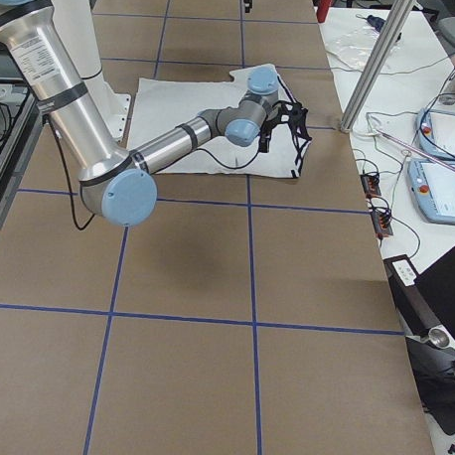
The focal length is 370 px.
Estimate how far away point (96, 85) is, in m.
1.322
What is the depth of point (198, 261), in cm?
111.4
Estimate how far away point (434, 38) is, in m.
2.020
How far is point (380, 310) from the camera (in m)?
1.028
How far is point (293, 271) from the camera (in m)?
1.095
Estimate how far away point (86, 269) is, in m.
1.095
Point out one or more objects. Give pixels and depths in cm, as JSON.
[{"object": "aluminium frame post", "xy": [381, 52], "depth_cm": 115.8}, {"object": "black laptop", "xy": [449, 311], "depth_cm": 93.3}]
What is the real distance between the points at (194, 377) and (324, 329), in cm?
37.7
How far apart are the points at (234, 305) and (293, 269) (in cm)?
21.6
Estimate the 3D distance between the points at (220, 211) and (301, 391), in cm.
57.1
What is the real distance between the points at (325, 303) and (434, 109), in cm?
119.9
